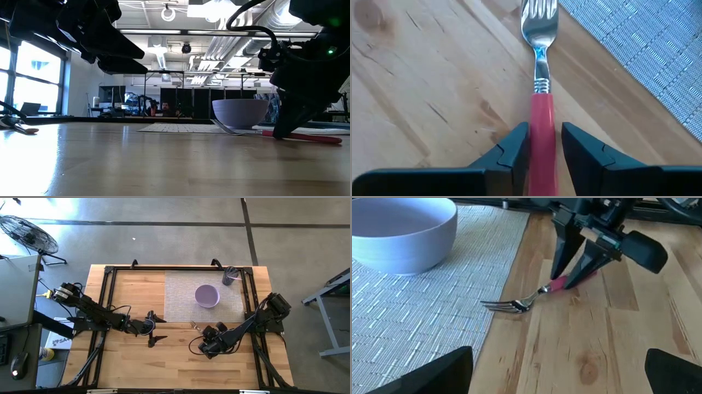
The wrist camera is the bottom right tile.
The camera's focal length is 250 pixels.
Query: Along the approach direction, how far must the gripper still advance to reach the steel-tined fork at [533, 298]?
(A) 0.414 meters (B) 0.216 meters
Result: B
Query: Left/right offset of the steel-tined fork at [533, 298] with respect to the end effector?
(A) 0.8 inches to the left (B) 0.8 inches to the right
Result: A
